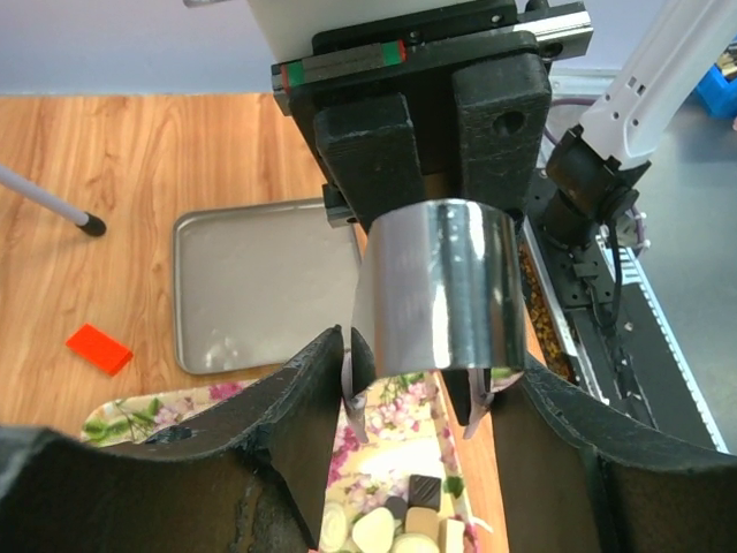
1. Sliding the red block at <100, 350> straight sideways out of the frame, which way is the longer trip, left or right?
Right
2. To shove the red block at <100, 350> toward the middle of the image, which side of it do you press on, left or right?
Left
